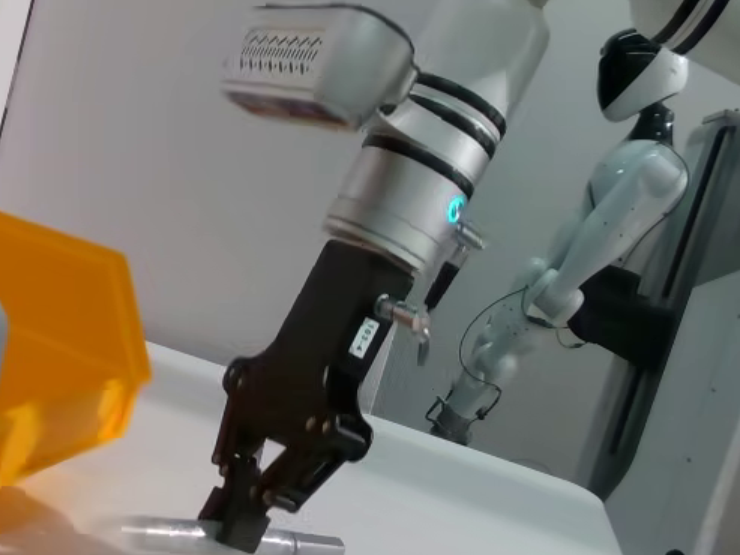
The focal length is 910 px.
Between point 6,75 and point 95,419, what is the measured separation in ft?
1.543

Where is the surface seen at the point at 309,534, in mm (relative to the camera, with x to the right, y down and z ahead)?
(-33, 140, 497)

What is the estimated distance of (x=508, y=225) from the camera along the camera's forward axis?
223.2 cm

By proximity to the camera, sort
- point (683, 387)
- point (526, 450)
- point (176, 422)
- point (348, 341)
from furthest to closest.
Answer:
point (526, 450)
point (683, 387)
point (176, 422)
point (348, 341)

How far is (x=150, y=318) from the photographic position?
2.776ft

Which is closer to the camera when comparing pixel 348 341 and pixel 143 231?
pixel 348 341

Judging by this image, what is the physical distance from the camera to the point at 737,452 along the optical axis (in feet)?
6.267

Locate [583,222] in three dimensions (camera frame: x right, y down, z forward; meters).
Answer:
(0.445, -0.115, 1.926)

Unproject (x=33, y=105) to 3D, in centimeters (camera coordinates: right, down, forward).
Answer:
(-30.4, -15.6, 82.6)

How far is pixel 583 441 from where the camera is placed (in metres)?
2.212

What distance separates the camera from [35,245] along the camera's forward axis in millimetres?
507

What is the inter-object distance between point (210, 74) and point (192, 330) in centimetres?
23.4

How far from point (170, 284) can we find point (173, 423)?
243 millimetres

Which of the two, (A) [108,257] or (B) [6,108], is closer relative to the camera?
(A) [108,257]

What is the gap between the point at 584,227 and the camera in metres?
1.901

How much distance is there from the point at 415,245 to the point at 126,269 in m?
0.169

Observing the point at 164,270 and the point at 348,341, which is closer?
the point at 348,341

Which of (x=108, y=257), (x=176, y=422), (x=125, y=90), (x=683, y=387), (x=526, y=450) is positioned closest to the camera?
(x=108, y=257)

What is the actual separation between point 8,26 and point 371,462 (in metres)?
0.491

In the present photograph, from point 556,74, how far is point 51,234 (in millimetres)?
1845

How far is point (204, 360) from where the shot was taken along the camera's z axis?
80.3cm

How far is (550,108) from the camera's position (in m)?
2.191

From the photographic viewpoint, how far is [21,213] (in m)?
0.841
